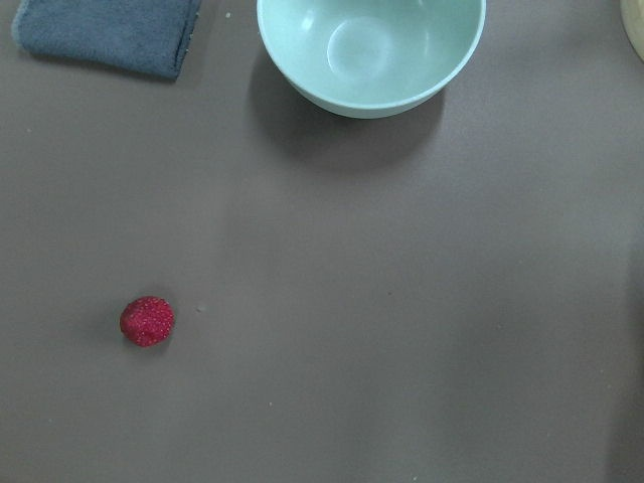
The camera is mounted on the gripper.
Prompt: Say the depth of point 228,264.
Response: 31.2cm.

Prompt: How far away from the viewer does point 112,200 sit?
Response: 32.2cm.

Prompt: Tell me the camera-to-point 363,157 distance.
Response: 31.9cm.

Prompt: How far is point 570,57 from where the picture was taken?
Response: 32.3cm.

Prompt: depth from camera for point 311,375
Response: 29.9cm.

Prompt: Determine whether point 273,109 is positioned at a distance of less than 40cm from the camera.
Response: Yes.

